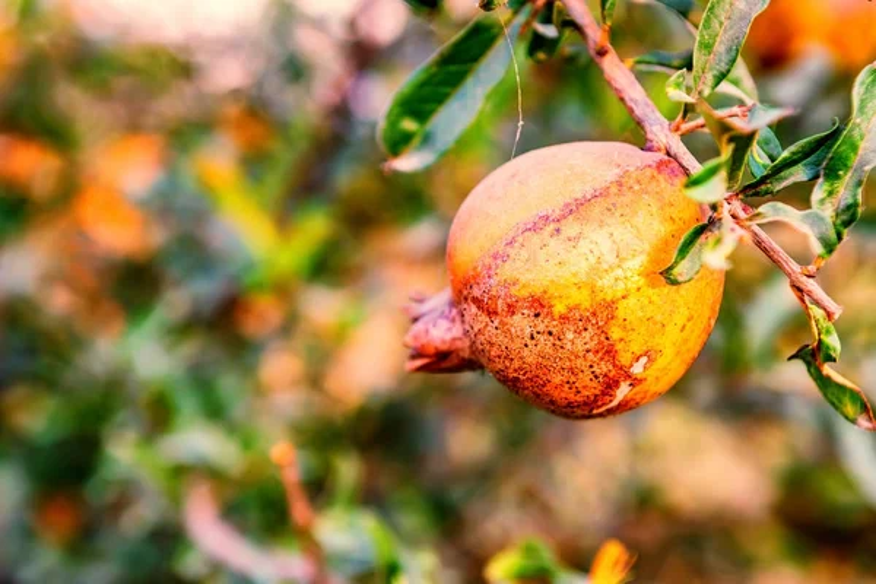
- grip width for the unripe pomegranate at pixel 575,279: 2.7 in.
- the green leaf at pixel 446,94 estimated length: 2.5 in.
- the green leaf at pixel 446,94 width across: 0.9 in.
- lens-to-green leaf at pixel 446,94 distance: 15.5 in.
